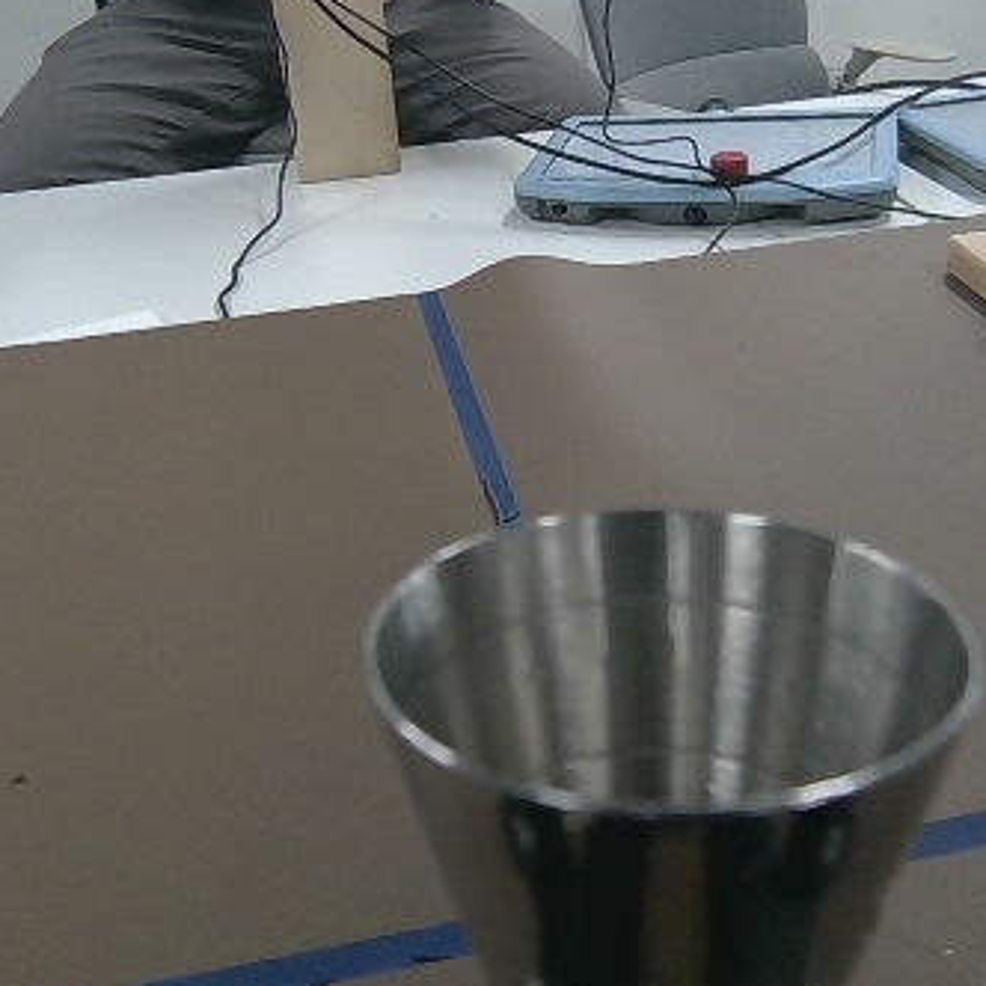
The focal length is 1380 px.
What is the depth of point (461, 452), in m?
0.511
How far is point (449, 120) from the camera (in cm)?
144.0
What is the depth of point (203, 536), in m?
0.469
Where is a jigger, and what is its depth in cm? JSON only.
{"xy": [684, 838], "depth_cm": 15.8}
